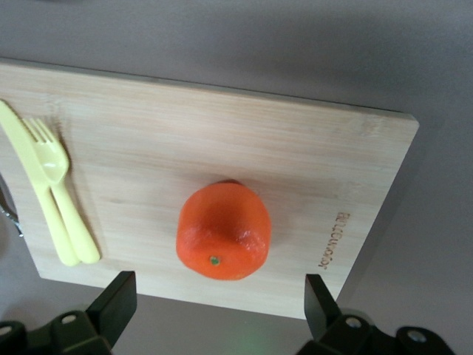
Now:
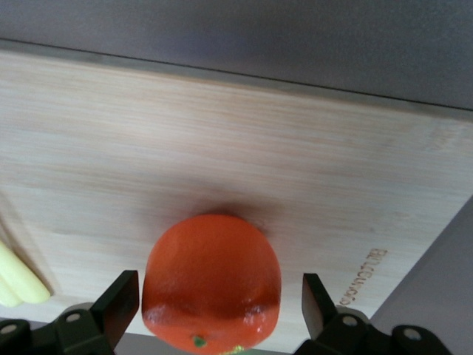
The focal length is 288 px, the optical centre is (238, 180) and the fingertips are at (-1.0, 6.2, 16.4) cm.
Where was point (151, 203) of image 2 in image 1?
[182, 176]
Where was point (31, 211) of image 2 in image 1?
[98, 185]
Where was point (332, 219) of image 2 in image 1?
[306, 188]
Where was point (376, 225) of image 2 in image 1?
[338, 193]
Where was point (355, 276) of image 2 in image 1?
[329, 237]
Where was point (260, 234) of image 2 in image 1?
[256, 196]
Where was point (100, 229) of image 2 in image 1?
[144, 199]
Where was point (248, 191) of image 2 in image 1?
[248, 167]
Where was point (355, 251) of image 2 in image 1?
[326, 215]
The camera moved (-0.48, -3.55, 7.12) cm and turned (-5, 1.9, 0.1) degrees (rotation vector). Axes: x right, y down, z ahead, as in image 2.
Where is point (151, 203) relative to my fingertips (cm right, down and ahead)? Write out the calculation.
Match in image 1: (182, 176)
Lens distortion: small
Corrected for the turn = (182, 176) rotated by (5, -1.9, -0.1) degrees = (172, 151)
Disparity in y = 151 - 203 = -52 px
Pixels from centre = 151 - 180 = -29 px
Depth = (focal length × move down - pixels from centre × move ahead) / disparity = (288 × (-3.55) - (-29) × 7.12) / (-52) = (-1022.4 - (-206.48)) / (-52) = -815.92 / (-52) = 15.7 cm
Right of the camera = (x - centre x) × depth / focal length = (151 - 238) × 15.7 / 288 = -4.7 cm
Down from the camera = (y - centre y) × depth / focal length = (203 - 180) × 15.7 / 288 = 1.3 cm
From the fingertips = (right, down, depth) - fingertips = (-4.7, 1.3, 15.7) - (-1.0, 6.2, 16.4) = (-3.7, -4.9, -0.7) cm
If I closed now, would that point be between the fingertips? no
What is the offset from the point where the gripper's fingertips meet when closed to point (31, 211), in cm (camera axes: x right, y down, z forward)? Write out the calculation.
Match in image 1: (98, 185)
Lens distortion: small
Corrected for the turn = (98, 185) rotated by (5, -1.9, -0.1) degrees = (86, 160)
Disparity in x = 86 - 31 = 55 px
Pixels from centre = 86 - 238 = -152 px
Depth = (focal length × move right - pixels from centre × move ahead) / disparity = (288 × (-0.48) - (-152) × 7.12) / 55 = (-138.24 - (-1082.24)) / 55 = 944 / 55 = 17.2 cm
Right of the camera ≈ -12.6 cm
Down from the camera ≈ 1.9 cm
From the fingertips = (right, down, depth) - fingertips = (-12.6, 1.9, 17.2) - (-1.0, 6.2, 16.4) = (-11.6, -4.3, 0.8) cm
If I closed now, would that point be between the fingertips? no
